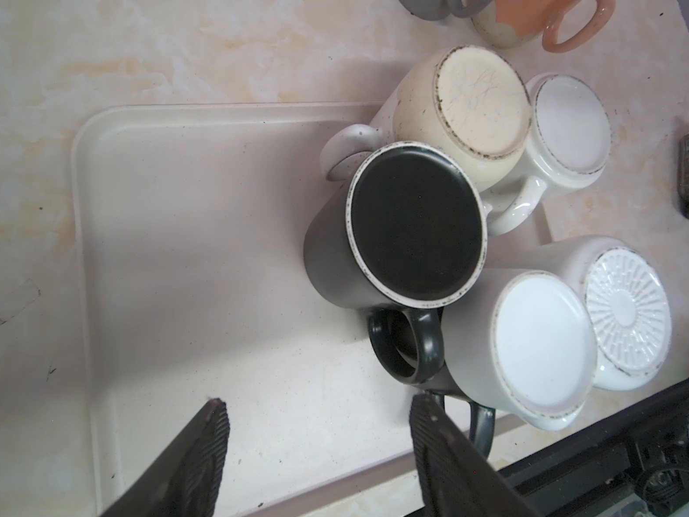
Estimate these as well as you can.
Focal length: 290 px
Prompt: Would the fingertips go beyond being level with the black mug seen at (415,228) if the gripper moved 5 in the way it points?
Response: Yes

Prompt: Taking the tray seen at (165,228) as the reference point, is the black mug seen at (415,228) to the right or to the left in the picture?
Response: Right

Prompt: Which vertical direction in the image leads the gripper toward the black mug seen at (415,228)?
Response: Up

